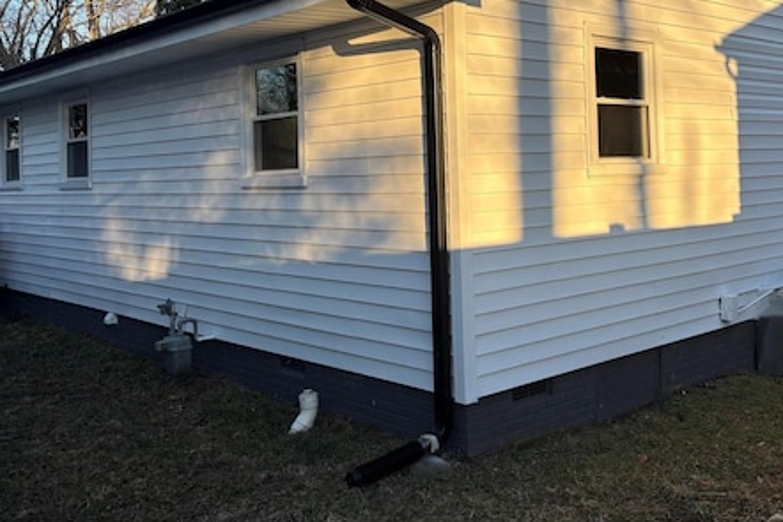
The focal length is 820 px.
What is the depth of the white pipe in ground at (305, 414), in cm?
587.5
